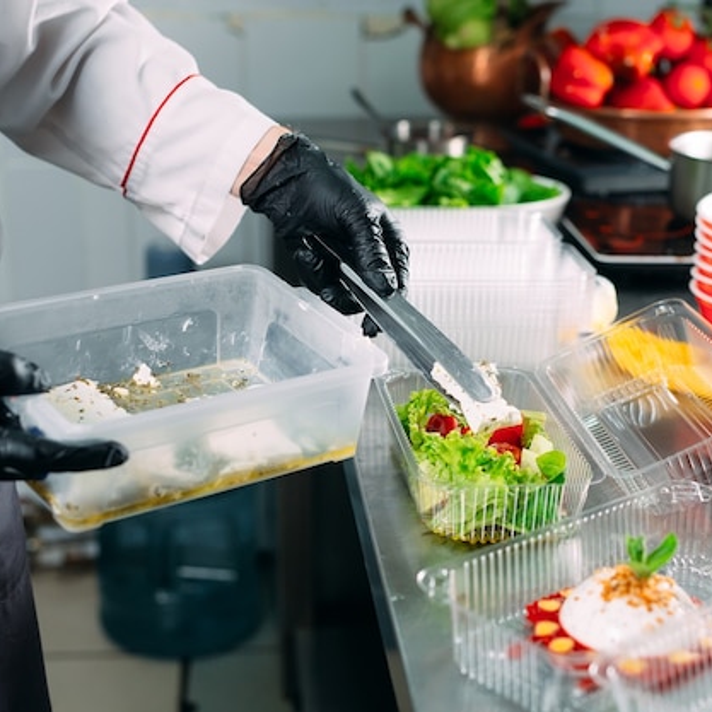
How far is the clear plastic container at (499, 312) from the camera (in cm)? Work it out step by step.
Edges: (405, 297), (616, 294)
Physical size ≈ 24.3 cm
Size in the image = √((616 − 405)² + (297 − 294)²) = 211 px
Focal length ≈ 1250 px
Distance = focal length × physical size ÷ size in the image = 1250 × 24.3 ÷ 211 = 144.0 cm
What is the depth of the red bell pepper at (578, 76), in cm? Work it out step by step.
Edges: (555, 64), (610, 90)
Physical size ≈ 10.9 cm
Size in the image = √((610 − 555)² + (90 − 64)²) = 61 px
Distance = focal length × physical size ÷ size in the image = 1250 × 10.9 ÷ 61 = 223.4 cm
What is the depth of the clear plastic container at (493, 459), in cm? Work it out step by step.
Edges: (484, 365), (536, 531)
Physical size ≈ 15.4 cm
Size in the image = √((536 − 484)² + (531 − 365)²) = 174 px
Distance = focal length × physical size ÷ size in the image = 1250 × 15.4 ÷ 174 = 110.6 cm
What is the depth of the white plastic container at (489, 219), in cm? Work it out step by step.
Edges: (389, 212), (564, 208)
Physical size ≈ 24.4 cm
Size in the image = √((564 − 389)² + (212 − 208)²) = 175 px
Distance = focal length × physical size ÷ size in the image = 1250 × 24.4 ÷ 175 = 174.3 cm
